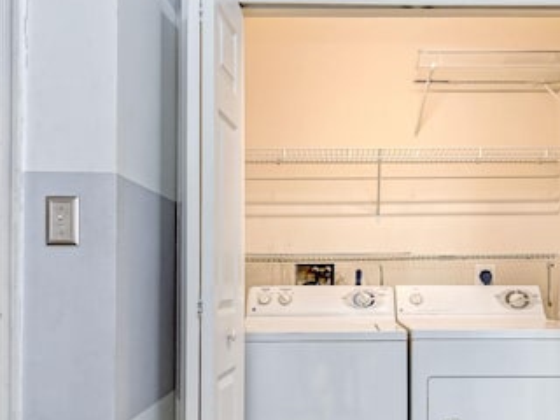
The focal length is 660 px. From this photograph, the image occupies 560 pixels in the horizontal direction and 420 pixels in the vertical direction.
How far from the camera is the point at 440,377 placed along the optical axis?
220cm

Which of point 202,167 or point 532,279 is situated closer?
point 202,167

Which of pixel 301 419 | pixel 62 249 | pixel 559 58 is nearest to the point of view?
pixel 62 249

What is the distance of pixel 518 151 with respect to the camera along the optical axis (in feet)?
9.77

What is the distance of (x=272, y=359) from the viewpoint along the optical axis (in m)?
2.24

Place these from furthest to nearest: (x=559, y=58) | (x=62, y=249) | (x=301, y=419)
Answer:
1. (x=559, y=58)
2. (x=301, y=419)
3. (x=62, y=249)

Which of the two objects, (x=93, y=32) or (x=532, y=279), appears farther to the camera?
(x=532, y=279)

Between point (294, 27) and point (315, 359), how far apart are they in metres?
1.69

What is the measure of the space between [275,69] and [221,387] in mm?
1809

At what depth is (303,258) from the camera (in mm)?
3124

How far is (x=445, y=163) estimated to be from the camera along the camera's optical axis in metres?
3.13

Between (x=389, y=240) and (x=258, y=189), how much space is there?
0.67 meters

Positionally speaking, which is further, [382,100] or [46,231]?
[382,100]

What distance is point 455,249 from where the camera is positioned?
3.09 meters

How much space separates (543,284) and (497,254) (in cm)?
26

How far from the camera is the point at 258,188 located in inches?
126

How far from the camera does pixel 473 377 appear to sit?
219cm

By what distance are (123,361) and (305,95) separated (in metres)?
1.93

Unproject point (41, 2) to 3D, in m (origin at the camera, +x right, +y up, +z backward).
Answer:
(-0.53, 0.46, -1.62)

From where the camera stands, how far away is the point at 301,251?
3.15 meters

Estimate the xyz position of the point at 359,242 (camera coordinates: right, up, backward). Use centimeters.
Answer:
(39, -16, -314)

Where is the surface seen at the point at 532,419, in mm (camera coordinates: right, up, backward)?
(877, -726, -2150)

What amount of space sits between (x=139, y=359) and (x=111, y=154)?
0.54m
